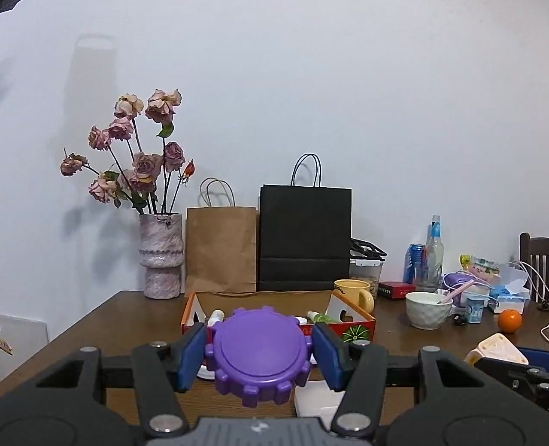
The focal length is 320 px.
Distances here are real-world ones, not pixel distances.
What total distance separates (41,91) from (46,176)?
1.126ft

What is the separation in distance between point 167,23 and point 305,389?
115.4 centimetres

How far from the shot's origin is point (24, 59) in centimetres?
86.9

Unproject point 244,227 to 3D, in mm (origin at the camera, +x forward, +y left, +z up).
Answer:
(915, 87, -13)

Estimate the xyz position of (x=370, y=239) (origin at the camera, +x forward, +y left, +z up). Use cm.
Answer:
(101.6, -31.4, -5.0)

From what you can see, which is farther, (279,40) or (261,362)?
(279,40)

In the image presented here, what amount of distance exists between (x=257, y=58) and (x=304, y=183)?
1.464 feet

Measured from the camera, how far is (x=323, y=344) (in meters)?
0.126

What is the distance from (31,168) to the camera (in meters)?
0.897

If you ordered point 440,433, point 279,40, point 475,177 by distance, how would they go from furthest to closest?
point 475,177 → point 279,40 → point 440,433

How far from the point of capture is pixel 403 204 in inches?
40.16

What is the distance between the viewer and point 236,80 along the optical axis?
3.142 feet

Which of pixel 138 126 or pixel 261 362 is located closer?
pixel 261 362

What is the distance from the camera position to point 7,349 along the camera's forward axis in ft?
2.917

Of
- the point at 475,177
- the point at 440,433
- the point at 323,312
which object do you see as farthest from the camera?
the point at 475,177

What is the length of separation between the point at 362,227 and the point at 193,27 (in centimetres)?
89.0

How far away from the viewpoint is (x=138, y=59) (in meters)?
0.924

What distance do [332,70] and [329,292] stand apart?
0.722 m

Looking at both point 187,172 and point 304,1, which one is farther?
point 304,1

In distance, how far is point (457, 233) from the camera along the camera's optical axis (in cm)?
104.2

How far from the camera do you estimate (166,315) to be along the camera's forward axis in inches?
28.39

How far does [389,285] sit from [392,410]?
0.624 m

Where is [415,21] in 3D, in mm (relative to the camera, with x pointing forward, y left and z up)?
(1002, -565, 812)
